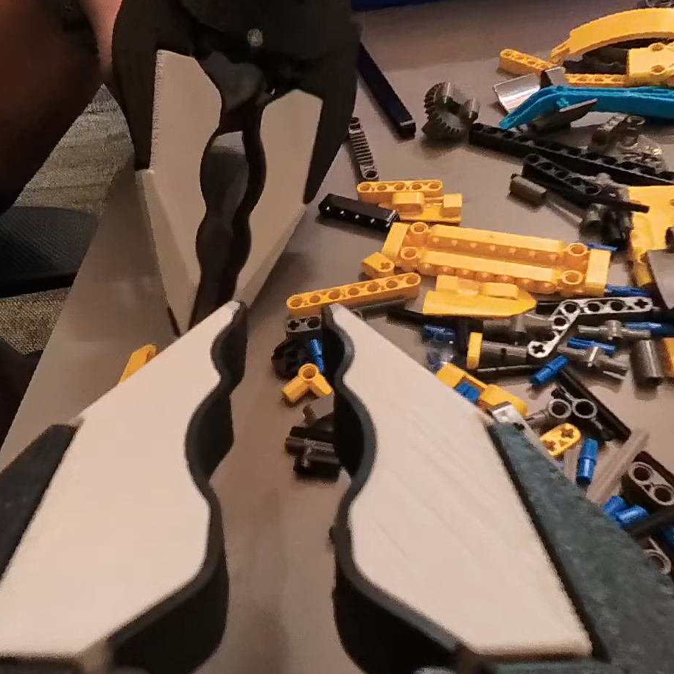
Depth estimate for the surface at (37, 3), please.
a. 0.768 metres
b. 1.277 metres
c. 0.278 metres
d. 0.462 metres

c

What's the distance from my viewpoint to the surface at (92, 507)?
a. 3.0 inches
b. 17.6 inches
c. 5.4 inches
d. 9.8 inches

a

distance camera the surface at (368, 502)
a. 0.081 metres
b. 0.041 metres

a

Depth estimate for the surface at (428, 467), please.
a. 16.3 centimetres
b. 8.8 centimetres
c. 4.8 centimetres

b

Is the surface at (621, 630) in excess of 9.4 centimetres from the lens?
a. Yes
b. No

b

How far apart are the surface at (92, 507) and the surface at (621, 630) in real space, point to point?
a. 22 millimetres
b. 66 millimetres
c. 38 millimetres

b

